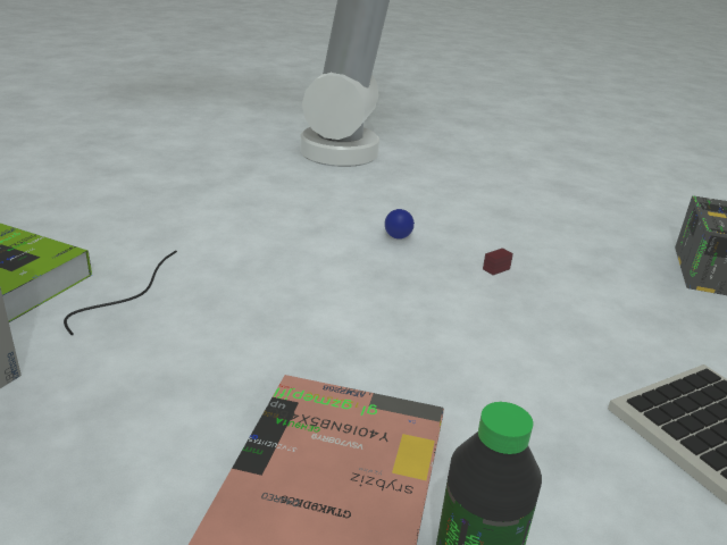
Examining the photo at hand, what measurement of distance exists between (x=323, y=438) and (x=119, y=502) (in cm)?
15.7

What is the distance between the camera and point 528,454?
388 millimetres

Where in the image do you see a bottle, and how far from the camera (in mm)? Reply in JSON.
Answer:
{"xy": [492, 481], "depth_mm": 380}

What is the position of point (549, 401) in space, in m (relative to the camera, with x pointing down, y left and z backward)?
(0.119, -0.171, -0.609)

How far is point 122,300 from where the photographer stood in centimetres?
70.7

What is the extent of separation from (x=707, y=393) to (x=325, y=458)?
358 millimetres

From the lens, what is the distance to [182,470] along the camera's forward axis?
1.669 feet

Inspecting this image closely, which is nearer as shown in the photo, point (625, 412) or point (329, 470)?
point (329, 470)

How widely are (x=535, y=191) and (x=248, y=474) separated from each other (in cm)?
73.8

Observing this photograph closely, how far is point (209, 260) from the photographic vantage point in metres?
0.80

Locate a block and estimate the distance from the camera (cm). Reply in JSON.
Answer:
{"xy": [498, 261], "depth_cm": 80.7}

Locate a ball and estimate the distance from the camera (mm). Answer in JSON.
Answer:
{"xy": [399, 224], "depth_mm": 861}

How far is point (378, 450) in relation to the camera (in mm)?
525

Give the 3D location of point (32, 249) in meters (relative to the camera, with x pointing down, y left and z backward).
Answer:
(-0.026, 0.366, -0.732)

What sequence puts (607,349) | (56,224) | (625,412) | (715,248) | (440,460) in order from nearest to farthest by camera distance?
(440,460) → (625,412) → (607,349) → (715,248) → (56,224)

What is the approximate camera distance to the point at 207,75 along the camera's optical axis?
63.37 inches

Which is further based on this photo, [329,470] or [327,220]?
[327,220]

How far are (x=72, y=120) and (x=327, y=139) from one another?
1.646ft

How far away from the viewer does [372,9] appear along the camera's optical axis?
1012 millimetres

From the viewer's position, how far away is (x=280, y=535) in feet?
1.47
